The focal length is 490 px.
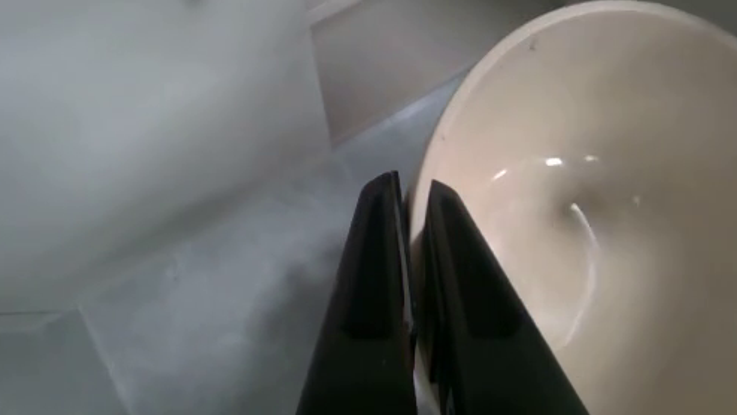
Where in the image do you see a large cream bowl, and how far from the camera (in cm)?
[643,239], 17.2 cm

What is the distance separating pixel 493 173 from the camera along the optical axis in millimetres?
166

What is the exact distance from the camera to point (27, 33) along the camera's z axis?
214 mm

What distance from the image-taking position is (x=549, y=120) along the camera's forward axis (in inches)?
6.36

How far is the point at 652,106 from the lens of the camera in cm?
15.6

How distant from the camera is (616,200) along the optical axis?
173 mm

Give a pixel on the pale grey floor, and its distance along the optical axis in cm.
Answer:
[196, 344], 68.2 cm

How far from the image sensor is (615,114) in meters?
0.161

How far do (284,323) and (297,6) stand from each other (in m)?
0.495

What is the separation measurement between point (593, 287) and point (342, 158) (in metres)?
0.584

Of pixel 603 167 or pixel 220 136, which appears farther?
pixel 220 136

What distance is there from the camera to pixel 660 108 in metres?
0.156

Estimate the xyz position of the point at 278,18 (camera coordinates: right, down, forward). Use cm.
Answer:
(-5.6, -11.8, 30.4)

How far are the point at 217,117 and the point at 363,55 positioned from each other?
0.306 m

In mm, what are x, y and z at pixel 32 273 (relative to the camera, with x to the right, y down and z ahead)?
(-308, 61, 444)

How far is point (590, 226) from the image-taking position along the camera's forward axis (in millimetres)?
176

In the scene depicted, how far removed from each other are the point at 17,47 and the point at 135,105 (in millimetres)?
89

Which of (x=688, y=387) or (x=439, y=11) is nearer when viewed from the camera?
(x=688, y=387)

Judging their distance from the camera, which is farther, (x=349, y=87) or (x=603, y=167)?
(x=349, y=87)
